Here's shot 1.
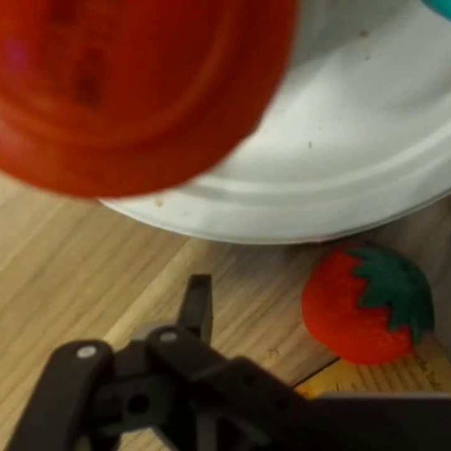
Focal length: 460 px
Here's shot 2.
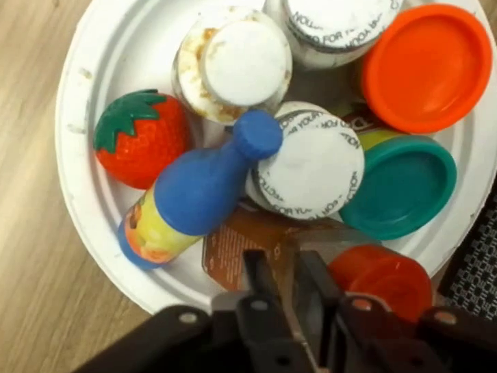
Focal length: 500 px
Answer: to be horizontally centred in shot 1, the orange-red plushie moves left.
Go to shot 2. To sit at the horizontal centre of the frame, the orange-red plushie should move right.
